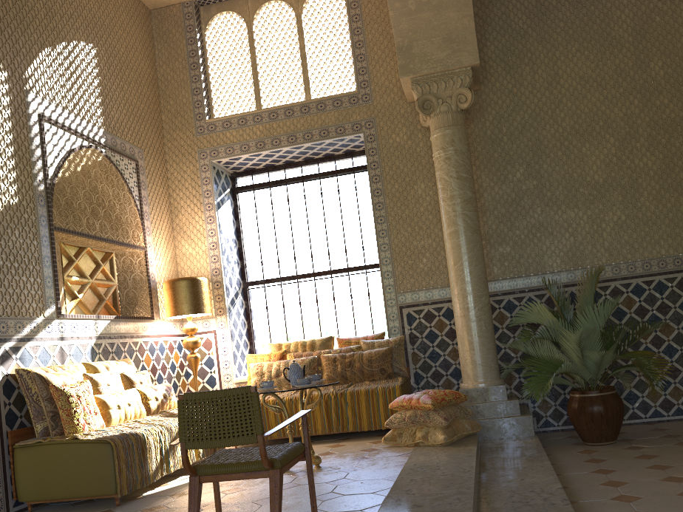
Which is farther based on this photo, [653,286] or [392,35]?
[392,35]

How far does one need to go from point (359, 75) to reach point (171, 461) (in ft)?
23.3

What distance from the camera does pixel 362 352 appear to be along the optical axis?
1037 centimetres

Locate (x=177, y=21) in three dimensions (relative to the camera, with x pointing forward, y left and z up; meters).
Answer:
(12.38, 3.00, 4.29)

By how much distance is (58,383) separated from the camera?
24.3 feet

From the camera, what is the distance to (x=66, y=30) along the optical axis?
966cm

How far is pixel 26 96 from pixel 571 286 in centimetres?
826

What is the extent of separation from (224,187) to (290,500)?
24.5 ft

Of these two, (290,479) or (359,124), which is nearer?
(290,479)

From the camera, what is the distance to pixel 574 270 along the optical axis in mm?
10412

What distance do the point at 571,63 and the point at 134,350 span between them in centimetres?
831

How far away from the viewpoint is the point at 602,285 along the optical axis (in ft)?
33.8

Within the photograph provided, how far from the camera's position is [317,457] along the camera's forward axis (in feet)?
25.0

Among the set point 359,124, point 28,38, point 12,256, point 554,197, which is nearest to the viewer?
point 12,256

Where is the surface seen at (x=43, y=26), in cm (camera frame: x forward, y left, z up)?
(911, 401, 307)

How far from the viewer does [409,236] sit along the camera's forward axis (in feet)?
36.2

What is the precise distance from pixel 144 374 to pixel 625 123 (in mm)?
8326

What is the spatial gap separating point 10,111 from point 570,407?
26.9 ft

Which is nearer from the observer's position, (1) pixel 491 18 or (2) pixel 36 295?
(2) pixel 36 295

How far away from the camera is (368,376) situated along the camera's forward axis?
10.1 metres

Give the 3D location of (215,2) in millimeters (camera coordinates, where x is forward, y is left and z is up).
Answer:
(12530, 2331, 4681)

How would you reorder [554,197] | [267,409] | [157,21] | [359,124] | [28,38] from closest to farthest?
[28,38] < [267,409] < [554,197] < [359,124] < [157,21]

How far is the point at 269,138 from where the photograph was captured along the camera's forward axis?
11760 millimetres
